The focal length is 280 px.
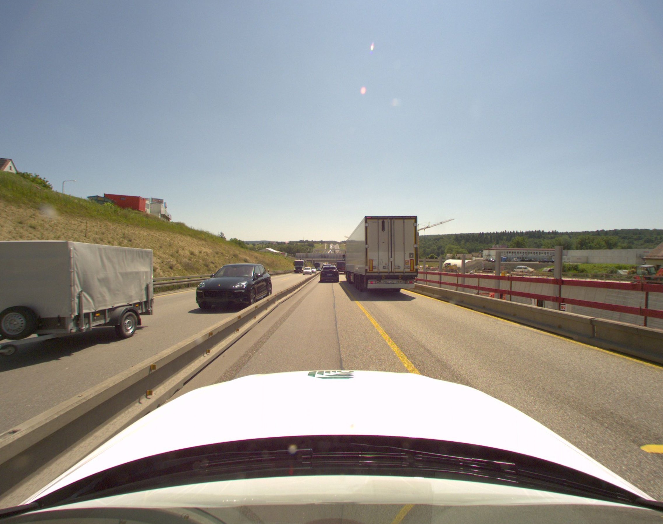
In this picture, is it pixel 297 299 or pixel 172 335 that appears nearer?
pixel 172 335

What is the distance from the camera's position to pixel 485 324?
7.29 meters

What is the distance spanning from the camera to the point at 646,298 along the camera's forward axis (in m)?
5.66

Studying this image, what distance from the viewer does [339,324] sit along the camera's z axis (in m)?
7.44

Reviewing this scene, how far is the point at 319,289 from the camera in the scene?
18.4 meters

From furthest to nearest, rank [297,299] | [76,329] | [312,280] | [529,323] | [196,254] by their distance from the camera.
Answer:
[196,254], [312,280], [297,299], [529,323], [76,329]

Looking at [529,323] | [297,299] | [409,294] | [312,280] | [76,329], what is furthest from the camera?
[312,280]

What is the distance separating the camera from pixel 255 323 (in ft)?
23.7

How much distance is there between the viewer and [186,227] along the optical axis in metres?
48.3

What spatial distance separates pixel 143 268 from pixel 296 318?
4.14m

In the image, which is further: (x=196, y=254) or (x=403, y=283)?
(x=196, y=254)

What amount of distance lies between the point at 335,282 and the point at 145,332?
67.1ft

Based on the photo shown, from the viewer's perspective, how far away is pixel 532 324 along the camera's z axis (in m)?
7.09

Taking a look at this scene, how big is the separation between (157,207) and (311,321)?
8270 cm

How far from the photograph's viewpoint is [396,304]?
1116 centimetres

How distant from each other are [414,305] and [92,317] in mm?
9530

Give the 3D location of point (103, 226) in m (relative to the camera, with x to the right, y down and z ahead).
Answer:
(-21.04, -3.25, 25.78)

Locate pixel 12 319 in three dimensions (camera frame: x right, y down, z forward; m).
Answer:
(-4.39, 0.78, 3.82)

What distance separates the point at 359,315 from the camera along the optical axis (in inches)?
340

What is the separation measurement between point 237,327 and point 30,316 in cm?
319

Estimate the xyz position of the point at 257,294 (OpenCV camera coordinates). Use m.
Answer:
(-2.89, 1.25, 11.06)

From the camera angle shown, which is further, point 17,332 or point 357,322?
point 357,322

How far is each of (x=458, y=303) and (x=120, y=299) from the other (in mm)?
10736
